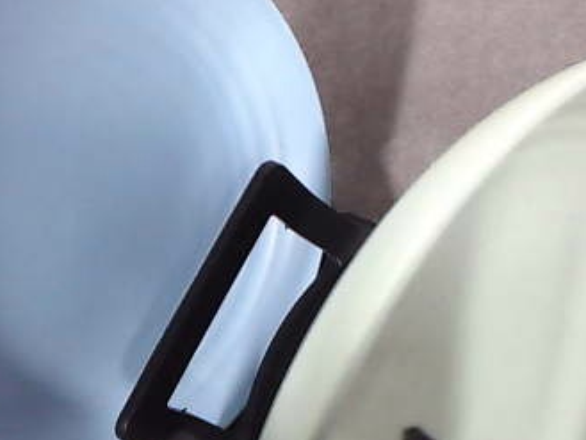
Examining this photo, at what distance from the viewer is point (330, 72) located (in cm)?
36.4

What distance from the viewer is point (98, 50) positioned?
10.33 inches

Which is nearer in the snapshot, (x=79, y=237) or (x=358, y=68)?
(x=79, y=237)

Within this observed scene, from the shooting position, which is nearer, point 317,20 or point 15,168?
point 15,168

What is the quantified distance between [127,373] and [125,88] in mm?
102

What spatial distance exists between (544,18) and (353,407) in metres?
0.25

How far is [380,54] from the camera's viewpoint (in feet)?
1.17

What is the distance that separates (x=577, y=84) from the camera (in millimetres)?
127

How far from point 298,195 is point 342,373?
0.583 feet

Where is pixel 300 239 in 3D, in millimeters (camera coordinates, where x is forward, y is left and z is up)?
(304, -3, -7)

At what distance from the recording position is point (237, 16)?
273 millimetres

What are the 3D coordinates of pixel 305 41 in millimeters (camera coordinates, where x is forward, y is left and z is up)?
(374, -6, 81)

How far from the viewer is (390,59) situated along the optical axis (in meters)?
0.35

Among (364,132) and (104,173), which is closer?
(104,173)

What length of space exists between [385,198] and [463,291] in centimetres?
18.1

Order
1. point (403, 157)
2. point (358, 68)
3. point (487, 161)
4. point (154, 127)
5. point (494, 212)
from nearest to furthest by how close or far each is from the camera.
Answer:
1. point (487, 161)
2. point (494, 212)
3. point (154, 127)
4. point (403, 157)
5. point (358, 68)

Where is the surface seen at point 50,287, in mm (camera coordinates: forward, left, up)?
(273, 82, -23)

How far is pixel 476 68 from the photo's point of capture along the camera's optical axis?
0.34 m

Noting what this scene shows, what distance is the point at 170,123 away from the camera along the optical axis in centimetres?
28.3

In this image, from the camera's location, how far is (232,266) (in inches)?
10.65

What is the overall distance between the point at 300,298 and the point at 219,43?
0.322 ft

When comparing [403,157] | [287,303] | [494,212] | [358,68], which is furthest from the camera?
[358,68]

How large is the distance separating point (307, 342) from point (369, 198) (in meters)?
0.22
